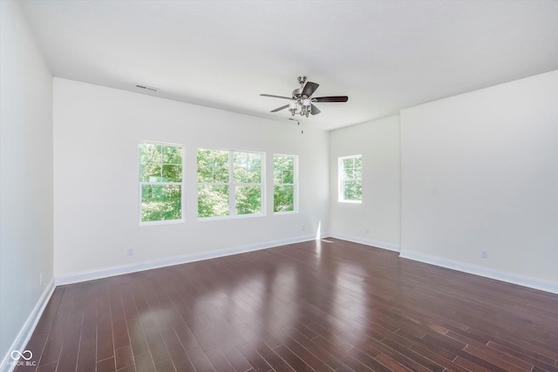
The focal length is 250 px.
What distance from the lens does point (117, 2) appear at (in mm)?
2119

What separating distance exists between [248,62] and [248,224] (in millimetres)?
3304

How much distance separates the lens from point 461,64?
3.12 m

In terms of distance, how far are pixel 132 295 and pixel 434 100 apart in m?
5.64

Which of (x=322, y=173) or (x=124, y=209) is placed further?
(x=322, y=173)

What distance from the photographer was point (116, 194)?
13.0ft

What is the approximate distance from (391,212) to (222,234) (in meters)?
3.66

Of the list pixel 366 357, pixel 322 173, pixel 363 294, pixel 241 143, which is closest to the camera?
pixel 366 357

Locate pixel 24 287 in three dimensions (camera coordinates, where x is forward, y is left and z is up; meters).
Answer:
(2.27, 2.31, -0.93)

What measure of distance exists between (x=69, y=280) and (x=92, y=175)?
5.03 feet

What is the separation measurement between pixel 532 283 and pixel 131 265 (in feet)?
19.3

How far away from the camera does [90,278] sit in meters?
3.69

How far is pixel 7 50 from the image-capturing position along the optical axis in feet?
6.35

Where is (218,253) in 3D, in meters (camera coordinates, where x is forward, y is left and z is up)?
(4.95, 1.20, -1.34)

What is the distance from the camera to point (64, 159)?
358 centimetres

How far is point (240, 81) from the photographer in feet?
12.0

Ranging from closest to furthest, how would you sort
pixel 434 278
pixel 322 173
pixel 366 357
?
pixel 366 357 → pixel 434 278 → pixel 322 173

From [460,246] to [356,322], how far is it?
2.81 metres

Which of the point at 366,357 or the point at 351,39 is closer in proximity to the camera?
the point at 366,357

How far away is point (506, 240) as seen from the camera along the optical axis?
12.2 ft

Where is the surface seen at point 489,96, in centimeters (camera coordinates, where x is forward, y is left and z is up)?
(388, -326, 139)

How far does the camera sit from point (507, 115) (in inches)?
146

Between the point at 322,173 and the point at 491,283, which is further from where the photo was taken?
the point at 322,173
